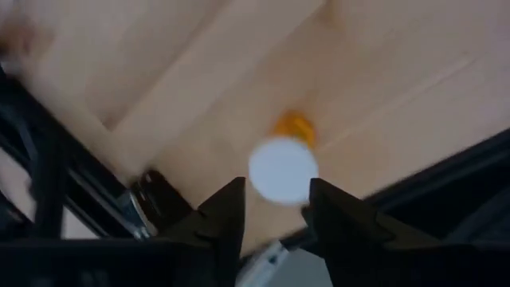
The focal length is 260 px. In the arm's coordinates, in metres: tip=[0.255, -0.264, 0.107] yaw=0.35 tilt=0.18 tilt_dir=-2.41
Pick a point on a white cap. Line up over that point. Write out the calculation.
White cap: at (283, 169)
Where the gripper would land: (289, 134)
Gap right in the picture ≈ -0.003 m
Gap up in the picture ≈ -0.025 m
Picture right, in the arm's axes = (cos(yaw), sin(yaw)) = (cos(0.35), sin(0.35)) = (0.939, 0.343)
Picture up, in the arm's axes = (-sin(yaw), cos(yaw)) = (-0.343, 0.939)
Move = gap right * picture right + gap up * picture up = -0.003 * (0.939, 0.343) + (-0.025) * (-0.343, 0.939) = (0.006, -0.025) m
Goal = tip + move = (0.255, -0.264) + (0.006, -0.025) = (0.261, -0.289) m
Length of the move = sqrt(0.006^2 + (-0.025)^2) = 0.026 m
Lined up before moving (within 0.02 m)? 0.026 >= 0.02, so no
